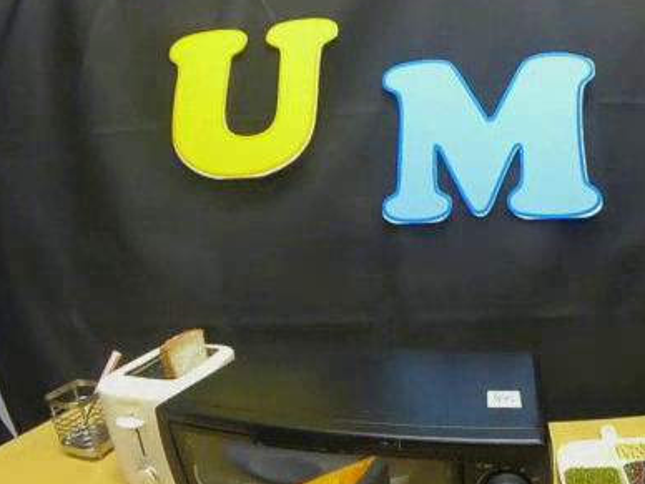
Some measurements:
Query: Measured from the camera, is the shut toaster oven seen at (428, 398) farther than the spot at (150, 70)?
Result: No.
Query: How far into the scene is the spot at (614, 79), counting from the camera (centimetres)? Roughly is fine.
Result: Roughly 81 centimetres from the viewpoint.
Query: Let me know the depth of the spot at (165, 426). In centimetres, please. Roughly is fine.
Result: The spot at (165, 426) sits about 43 centimetres away.
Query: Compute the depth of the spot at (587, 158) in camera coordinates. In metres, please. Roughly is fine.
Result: It's roughly 0.81 metres from the lens.
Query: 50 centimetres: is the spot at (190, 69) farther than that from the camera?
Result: Yes.
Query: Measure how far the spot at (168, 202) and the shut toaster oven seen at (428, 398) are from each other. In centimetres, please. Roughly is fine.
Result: I'd say 72 centimetres.
